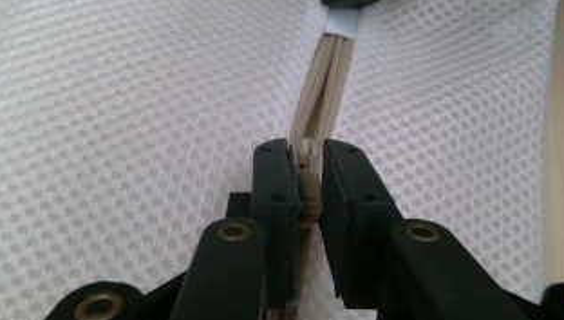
Give me the range from the camera to the beige zipper slider at (310, 178). I need it in centimeters. About 10.3 cm
Point (510, 165) is how far from the camera, in centimeters? About 14.2 cm
Tell me the distance from the viewpoint to point (530, 9). I need it in centimeters. About 15.3 cm
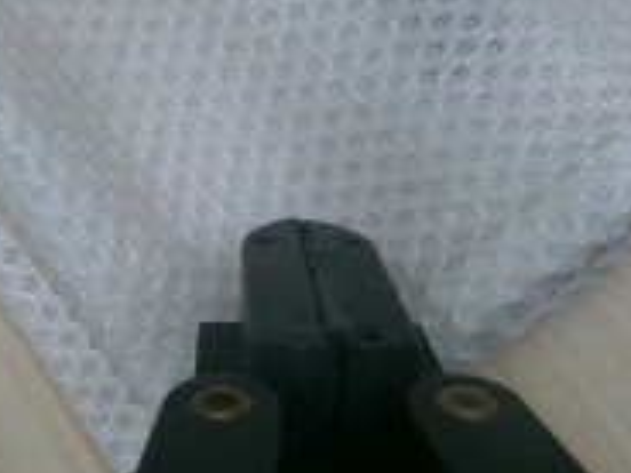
Give me the range from the camera to the cloth at (330, 18). I need it in centimeters. About 11.6 cm
Point (423, 399) is how far from the camera, in centimeters? About 6.9 cm
Tell me the distance from the viewpoint to point (588, 22). I need it in centimeters. About 10.7 cm
